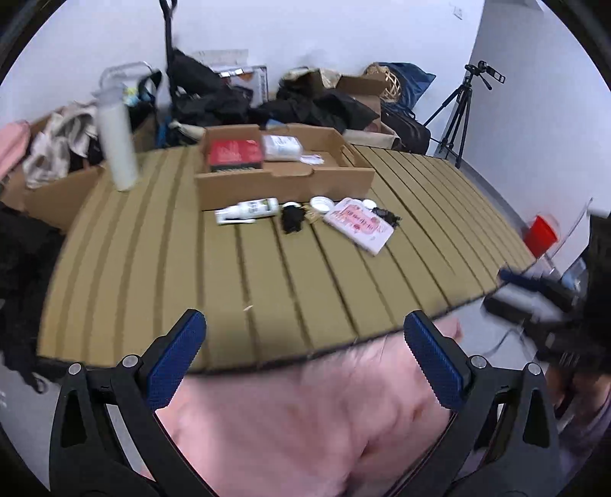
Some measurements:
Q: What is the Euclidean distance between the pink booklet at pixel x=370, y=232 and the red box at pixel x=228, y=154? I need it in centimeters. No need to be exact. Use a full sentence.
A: The pink booklet at pixel x=370, y=232 and the red box at pixel x=228, y=154 are 31 centimeters apart.
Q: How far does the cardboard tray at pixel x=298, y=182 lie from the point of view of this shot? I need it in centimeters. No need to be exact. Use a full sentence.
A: The camera sees the cardboard tray at pixel x=298, y=182 at a depth of 37 centimeters.
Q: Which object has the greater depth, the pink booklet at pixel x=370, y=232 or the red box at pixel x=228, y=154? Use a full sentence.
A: Given the pink booklet at pixel x=370, y=232 and the red box at pixel x=228, y=154, the farther one from the lens is the red box.
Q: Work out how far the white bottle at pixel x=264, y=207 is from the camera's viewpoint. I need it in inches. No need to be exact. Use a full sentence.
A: The white bottle at pixel x=264, y=207 appears at a camera distance of 14 inches.
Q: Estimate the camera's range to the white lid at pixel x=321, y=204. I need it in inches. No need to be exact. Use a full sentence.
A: The camera is separated from the white lid at pixel x=321, y=204 by 15 inches.
